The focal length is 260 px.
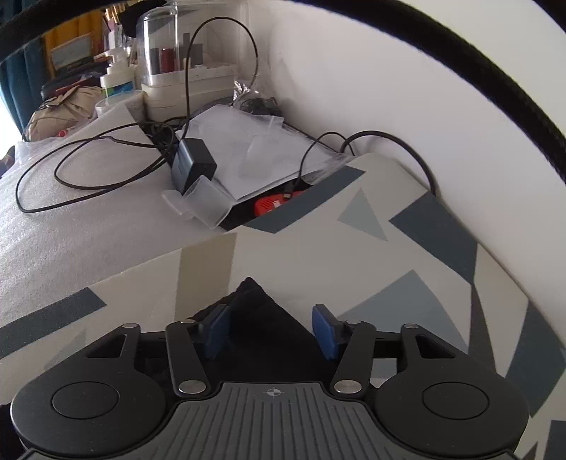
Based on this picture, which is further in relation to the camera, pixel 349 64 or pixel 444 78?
pixel 349 64

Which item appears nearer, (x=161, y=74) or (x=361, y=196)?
(x=361, y=196)

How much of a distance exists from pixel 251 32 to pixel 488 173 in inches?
20.73

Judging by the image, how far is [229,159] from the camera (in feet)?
1.052

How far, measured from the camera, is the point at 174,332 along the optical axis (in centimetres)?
8.1

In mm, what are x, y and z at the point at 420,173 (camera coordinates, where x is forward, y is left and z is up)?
(293, -191, 88)

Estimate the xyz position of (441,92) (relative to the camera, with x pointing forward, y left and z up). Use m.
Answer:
(0.232, -0.205, 0.181)

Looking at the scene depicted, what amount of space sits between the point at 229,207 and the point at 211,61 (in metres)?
0.448

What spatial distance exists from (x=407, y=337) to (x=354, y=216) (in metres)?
0.175

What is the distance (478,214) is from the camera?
25.2 centimetres

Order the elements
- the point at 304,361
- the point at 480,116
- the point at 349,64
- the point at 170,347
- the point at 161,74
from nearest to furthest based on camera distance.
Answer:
the point at 170,347 < the point at 304,361 < the point at 480,116 < the point at 349,64 < the point at 161,74

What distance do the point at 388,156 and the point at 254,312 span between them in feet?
0.940

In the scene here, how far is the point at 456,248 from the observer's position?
0.217 m

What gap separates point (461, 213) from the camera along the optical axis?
0.273 meters

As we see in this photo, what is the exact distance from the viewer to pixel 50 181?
268 mm

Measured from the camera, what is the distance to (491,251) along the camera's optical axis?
22.9 centimetres

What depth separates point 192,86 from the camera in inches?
18.55
